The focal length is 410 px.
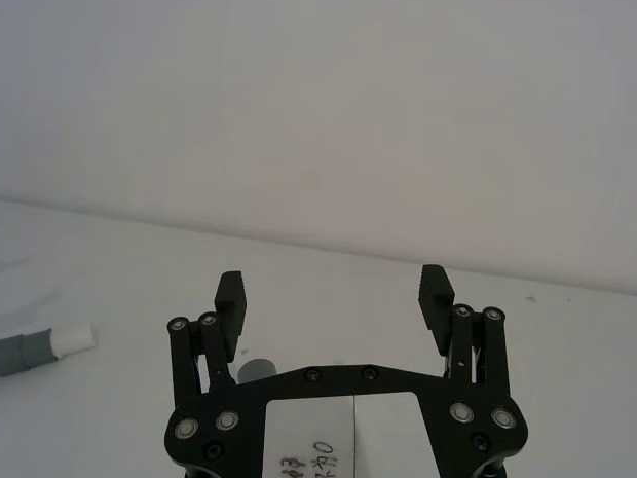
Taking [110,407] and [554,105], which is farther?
[554,105]

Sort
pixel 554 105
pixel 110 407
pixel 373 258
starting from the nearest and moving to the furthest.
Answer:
pixel 110 407 < pixel 554 105 < pixel 373 258

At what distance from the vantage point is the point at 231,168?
1.382ft

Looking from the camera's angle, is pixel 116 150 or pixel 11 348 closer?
pixel 11 348

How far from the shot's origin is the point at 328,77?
357 mm

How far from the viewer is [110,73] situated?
0.39 metres

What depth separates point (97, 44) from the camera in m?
0.38

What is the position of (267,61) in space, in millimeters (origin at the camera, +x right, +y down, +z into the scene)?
(-45, -159, 359)

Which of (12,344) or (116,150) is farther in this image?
(116,150)

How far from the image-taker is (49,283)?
14.45 inches

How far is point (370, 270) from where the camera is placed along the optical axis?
15.99 inches

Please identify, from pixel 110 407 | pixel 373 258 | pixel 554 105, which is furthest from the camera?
pixel 373 258

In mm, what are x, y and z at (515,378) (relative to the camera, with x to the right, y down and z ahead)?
(150, 107, 306)

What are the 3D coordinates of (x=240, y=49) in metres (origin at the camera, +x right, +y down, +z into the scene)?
(-0.069, -0.169, 0.359)

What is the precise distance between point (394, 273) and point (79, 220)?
35.7 cm

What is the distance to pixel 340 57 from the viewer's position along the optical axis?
34.6cm

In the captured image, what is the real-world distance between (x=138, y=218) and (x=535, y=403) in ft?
1.43

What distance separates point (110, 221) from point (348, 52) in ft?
1.05

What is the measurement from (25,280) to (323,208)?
29.0 cm

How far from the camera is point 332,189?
1.354 ft

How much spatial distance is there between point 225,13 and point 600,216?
0.39m

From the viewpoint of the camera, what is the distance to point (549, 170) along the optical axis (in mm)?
365

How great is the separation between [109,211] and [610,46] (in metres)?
0.52
